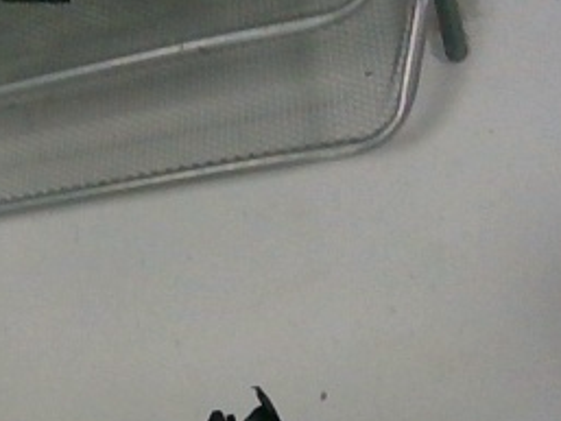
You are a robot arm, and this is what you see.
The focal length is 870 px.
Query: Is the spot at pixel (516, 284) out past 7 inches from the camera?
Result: Yes
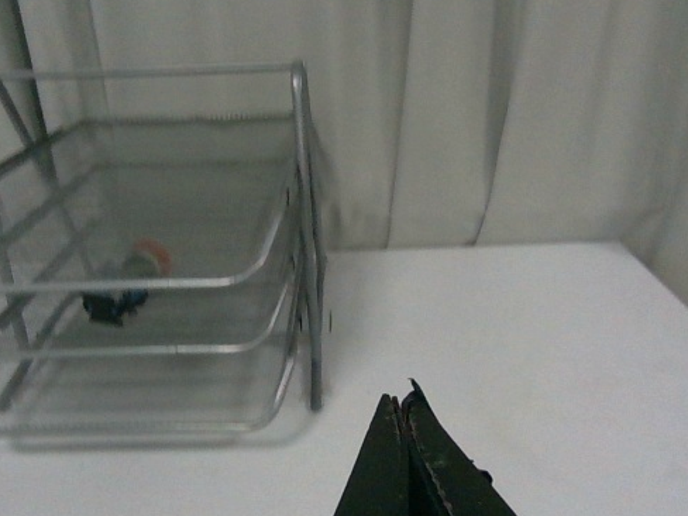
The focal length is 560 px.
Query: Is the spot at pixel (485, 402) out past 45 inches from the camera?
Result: No
